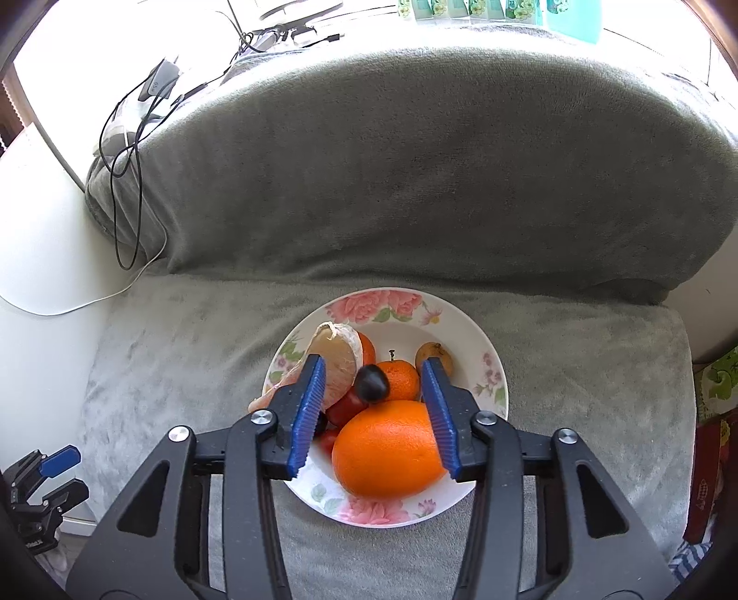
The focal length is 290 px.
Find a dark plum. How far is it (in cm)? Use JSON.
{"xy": [371, 382], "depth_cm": 14.8}
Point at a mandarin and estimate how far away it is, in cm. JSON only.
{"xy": [401, 380], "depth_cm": 17.9}
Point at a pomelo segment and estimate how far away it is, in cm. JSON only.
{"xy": [339, 365], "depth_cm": 15.6}
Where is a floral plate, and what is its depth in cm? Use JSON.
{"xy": [383, 304], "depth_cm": 22.5}
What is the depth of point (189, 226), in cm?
28.1
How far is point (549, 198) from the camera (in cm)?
15.5
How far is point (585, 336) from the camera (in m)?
0.189
